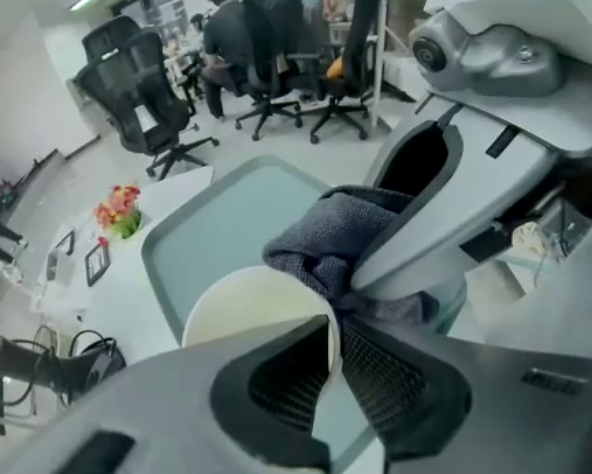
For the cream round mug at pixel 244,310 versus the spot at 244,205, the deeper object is the spot at 244,205.
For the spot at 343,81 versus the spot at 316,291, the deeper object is the spot at 343,81.
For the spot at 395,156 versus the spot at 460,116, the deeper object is the spot at 395,156.
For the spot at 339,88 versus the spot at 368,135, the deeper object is the spot at 368,135.
